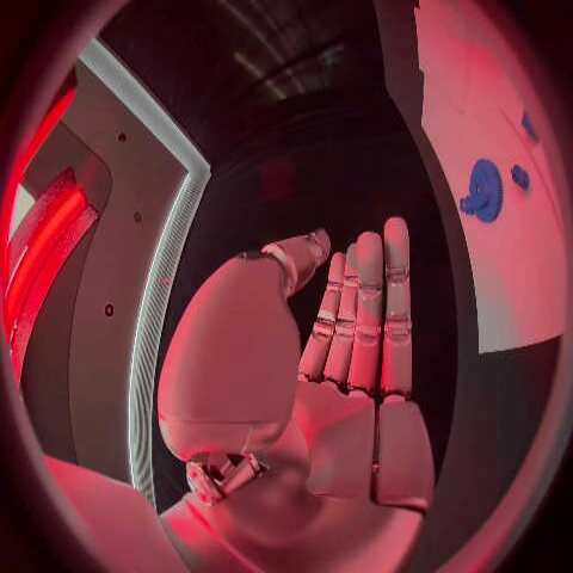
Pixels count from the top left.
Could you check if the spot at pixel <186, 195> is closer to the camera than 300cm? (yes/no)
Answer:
yes
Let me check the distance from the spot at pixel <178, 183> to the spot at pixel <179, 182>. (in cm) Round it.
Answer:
approximately 2cm
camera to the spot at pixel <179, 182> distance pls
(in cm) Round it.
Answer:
approximately 158cm
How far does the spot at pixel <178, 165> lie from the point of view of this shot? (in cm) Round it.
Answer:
approximately 155cm
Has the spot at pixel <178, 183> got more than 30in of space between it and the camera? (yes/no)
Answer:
yes
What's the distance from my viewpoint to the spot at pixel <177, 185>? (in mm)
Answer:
approximately 1557mm
